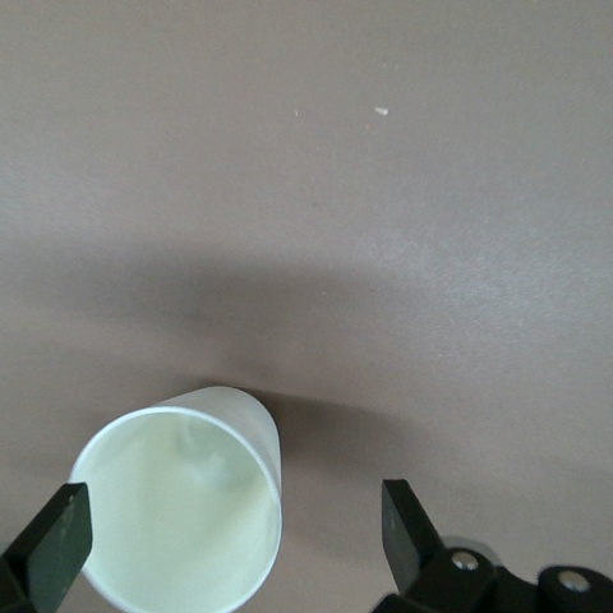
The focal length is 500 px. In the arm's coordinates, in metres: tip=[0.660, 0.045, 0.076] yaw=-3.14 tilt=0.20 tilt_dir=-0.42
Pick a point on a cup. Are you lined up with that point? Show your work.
Cup: pixel (181, 473)
Where the gripper would land: (268, 436)
Error right in the picture ≈ -0.044 m
Error up in the picture ≈ -0.022 m
Picture right, in the arm's axes = (cos(yaw), sin(yaw)) = (cos(-3.14), sin(-3.14)) = (-1.000, -0.002)
Picture up, in the arm's axes = (-sin(yaw), cos(yaw)) = (0.002, -1.000)
Move = error right × picture right + error up × picture up = -0.044 × (-1.000, -0.002) + (-0.022) × (0.002, -1.000) = (0.044, 0.022) m
Goal = tip + move = (0.660, 0.045) + (0.044, 0.022) = (0.704, 0.067) m
Length of the move = √(0.044² + 0.022²) = 0.049 m
Lined up (within 0.02 m)? 0.049 ≥ 0.02, so no
